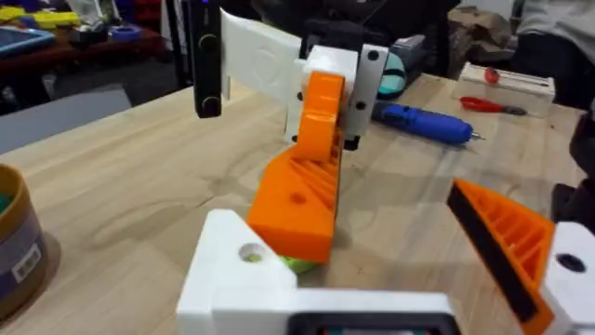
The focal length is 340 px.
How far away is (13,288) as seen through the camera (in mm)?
287

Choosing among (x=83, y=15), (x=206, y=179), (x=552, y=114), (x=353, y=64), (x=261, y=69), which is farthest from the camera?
(x=83, y=15)

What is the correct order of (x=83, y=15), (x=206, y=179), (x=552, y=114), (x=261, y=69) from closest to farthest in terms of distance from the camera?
(x=261, y=69) → (x=206, y=179) → (x=552, y=114) → (x=83, y=15)

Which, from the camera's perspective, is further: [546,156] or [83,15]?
[83,15]

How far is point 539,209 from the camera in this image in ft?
1.474

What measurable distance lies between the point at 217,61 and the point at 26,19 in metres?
1.305

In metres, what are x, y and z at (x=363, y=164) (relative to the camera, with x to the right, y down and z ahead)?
(0.104, -0.010, 0.516)

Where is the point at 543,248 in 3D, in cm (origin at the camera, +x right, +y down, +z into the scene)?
(8.6, 2.7, 11.7)

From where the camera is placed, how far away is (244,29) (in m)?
0.292

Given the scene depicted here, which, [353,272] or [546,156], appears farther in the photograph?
[546,156]

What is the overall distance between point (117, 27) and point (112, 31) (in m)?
0.043

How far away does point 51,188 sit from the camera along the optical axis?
43.6 cm

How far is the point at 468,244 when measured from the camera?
39.2cm

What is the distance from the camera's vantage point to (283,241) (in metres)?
0.136

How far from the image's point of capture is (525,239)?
0.125 m

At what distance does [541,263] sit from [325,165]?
0.315 ft

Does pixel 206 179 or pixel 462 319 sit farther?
pixel 206 179

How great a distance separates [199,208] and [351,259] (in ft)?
0.635

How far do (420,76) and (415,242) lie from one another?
22.65 inches

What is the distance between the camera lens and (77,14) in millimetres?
1283

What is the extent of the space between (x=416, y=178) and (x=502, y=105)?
346mm

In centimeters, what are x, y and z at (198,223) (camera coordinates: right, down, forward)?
(-11.3, 6.2, 39.8)

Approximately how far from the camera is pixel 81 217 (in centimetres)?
39.7
